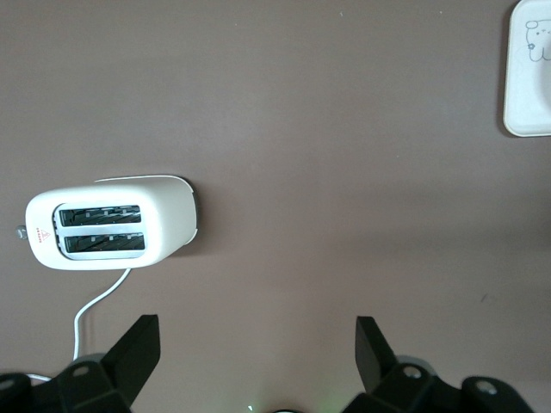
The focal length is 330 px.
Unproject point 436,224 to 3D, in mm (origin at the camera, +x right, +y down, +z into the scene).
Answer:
(291, 27, 612)

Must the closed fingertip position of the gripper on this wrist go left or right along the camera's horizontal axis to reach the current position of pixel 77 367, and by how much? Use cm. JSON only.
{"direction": "left", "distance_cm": 5.8}

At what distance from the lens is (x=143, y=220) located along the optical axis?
49.1 cm

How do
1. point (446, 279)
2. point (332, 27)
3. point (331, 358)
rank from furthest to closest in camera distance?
1. point (331, 358)
2. point (446, 279)
3. point (332, 27)

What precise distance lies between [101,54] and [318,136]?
426 millimetres

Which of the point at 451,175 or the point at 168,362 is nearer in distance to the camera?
the point at 451,175

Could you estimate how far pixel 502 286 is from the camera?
621 mm

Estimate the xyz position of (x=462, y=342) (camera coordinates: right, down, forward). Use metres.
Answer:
(0.360, 0.257, 0.645)

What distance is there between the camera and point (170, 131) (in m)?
0.622

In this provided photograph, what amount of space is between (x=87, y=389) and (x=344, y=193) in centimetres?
55.4

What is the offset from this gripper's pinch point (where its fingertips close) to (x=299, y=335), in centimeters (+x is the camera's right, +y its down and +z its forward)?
(5.3, 19.1, 50.7)

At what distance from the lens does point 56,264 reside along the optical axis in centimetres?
50.8

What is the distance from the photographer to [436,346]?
2.135 feet

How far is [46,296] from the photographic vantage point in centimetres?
70.3

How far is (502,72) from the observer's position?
22.08 inches

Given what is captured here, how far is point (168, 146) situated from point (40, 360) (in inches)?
22.13

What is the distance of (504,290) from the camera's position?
62.1cm

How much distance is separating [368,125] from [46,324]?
780 mm

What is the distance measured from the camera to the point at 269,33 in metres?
0.579

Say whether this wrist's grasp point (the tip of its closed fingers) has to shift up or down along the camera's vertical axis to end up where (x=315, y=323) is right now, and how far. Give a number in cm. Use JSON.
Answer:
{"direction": "down", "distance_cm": 16.3}

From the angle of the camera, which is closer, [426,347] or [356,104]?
[356,104]

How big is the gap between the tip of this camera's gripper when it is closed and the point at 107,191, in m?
0.408

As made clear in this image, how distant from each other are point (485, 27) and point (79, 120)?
2.437 feet

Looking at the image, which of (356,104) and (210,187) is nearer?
(356,104)

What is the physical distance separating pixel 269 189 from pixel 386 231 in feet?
0.759

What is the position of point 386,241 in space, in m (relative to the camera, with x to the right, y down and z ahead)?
(0.202, 0.058, 0.625)

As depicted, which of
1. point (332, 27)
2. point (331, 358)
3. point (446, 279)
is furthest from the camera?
point (331, 358)
